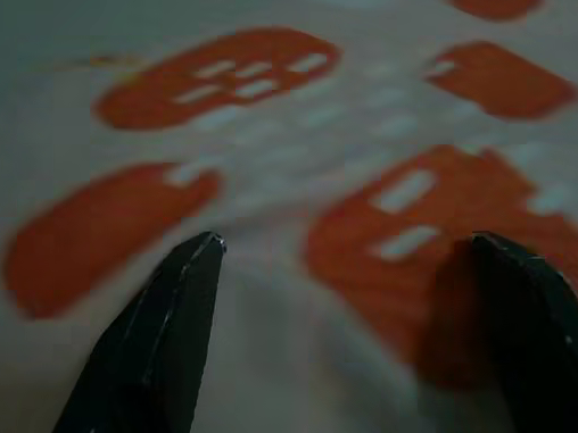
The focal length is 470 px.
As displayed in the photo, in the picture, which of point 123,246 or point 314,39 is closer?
point 123,246

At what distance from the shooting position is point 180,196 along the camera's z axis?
5.21 inches

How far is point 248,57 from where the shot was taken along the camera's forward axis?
18.9 centimetres

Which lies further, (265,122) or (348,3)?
(348,3)

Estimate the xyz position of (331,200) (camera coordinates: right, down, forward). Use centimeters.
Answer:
(1.2, -0.4, 12.9)

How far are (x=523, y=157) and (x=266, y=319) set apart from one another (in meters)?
0.092

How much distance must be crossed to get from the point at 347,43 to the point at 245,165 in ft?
0.288

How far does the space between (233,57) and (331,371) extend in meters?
0.137

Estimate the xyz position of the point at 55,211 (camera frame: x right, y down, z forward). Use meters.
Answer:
(-0.066, -0.001, 0.134)

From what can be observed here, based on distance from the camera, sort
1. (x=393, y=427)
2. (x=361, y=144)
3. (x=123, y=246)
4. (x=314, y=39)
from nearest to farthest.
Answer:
(x=393, y=427) < (x=123, y=246) < (x=361, y=144) < (x=314, y=39)

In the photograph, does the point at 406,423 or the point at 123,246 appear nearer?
the point at 406,423

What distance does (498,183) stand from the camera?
130 millimetres

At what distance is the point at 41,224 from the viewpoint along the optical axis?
0.131 m

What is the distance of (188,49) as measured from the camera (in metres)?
0.202

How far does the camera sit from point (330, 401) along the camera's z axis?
0.097m

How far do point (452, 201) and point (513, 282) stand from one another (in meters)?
0.045

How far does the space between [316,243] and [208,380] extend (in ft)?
0.135

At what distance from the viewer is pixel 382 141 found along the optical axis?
0.145 meters

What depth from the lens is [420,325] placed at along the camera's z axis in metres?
0.104

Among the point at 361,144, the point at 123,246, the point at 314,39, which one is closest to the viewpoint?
the point at 123,246

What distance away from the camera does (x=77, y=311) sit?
0.112 metres

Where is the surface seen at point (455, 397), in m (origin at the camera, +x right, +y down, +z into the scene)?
(0.034, 0.037, 0.096)

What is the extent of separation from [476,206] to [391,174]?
0.025 m
